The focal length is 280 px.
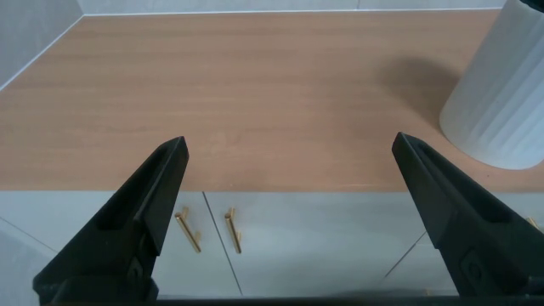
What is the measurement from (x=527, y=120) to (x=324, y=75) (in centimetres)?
33.9

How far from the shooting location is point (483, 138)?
1.304ft

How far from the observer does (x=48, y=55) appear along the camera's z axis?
2.066 feet

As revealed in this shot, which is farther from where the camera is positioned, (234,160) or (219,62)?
(219,62)

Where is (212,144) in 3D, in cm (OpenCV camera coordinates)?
(-9.6, -1.9, 44.4)

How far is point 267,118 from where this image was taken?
19.13 inches

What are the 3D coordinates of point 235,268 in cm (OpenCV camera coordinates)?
(-10.2, 31.1, 75.9)

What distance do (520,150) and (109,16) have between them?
990 mm

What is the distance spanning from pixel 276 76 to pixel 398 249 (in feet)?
1.555

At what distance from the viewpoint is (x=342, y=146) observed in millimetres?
443

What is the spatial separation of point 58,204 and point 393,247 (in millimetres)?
659

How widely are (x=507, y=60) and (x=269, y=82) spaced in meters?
0.372

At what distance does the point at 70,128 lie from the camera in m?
0.471

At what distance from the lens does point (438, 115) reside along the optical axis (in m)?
0.496

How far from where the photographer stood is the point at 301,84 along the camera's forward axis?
1.814 ft

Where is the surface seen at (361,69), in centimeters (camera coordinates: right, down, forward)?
(19.2, -18.7, 59.5)

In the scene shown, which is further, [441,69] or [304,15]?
[304,15]

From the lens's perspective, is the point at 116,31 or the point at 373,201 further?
the point at 116,31

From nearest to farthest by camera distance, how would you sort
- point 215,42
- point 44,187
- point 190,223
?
point 44,187, point 190,223, point 215,42

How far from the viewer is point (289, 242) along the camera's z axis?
591 millimetres

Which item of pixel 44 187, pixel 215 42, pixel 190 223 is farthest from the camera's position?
pixel 215 42

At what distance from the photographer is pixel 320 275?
2.694ft

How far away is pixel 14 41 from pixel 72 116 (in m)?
0.288
